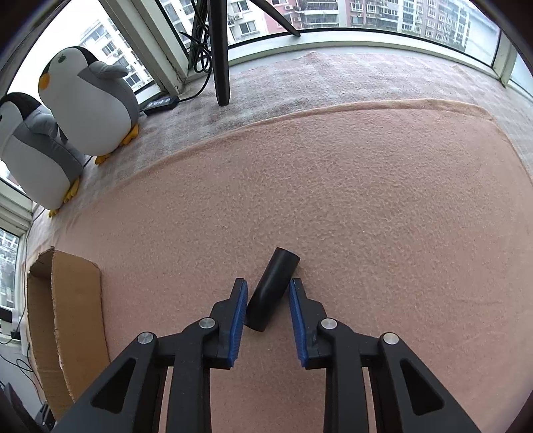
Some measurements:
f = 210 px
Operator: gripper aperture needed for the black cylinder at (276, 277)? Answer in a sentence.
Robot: From the image, the width of the black cylinder at (276, 277) is estimated at 1.6 centimeters.
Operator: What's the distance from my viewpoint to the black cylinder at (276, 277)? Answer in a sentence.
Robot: The black cylinder at (276, 277) appears at a camera distance of 11.7 centimeters.
